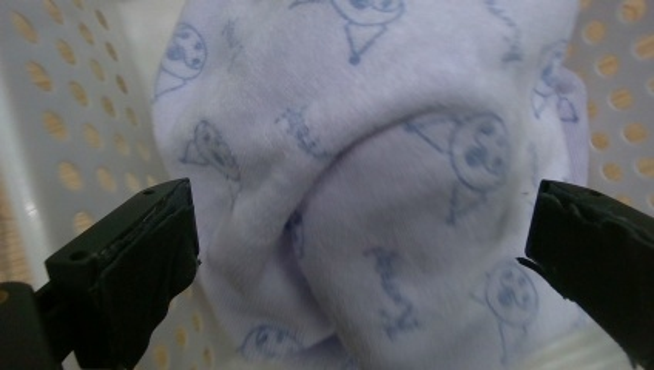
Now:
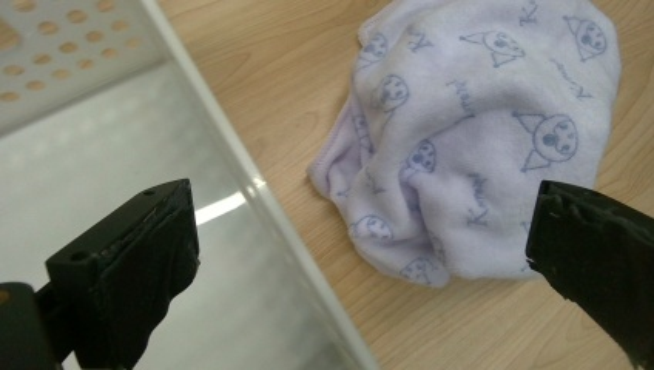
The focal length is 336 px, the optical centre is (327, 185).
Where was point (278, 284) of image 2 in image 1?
hidden
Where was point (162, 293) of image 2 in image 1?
on the gripper
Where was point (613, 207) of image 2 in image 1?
on the gripper
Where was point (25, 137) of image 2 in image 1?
out of view
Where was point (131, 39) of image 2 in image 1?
out of view
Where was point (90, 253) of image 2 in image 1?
on the gripper
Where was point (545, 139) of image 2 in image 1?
moved
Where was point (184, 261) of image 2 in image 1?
on the gripper
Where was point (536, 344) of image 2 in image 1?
out of view
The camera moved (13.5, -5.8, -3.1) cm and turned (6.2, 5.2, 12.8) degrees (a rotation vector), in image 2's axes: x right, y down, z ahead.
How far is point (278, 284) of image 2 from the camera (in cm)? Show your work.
Match in image 1: hidden, so can't triangulate
Depth ≈ 21.0 cm
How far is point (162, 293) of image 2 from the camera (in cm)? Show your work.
Match in image 1: it moves with the camera, so can't triangulate
Depth ≈ 7.3 cm
